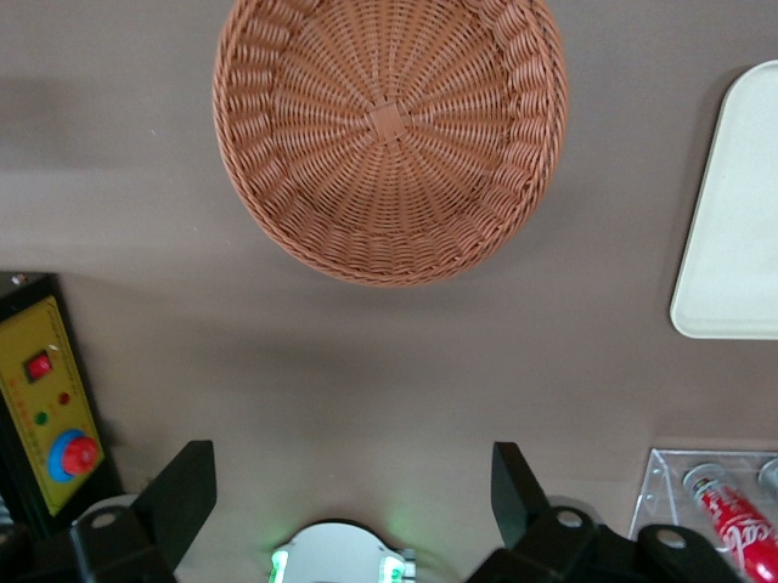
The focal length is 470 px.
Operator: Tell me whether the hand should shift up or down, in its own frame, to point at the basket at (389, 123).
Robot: It's up.
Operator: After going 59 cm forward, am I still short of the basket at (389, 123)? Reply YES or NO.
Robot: NO
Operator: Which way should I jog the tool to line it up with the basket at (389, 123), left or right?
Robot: My answer: right.
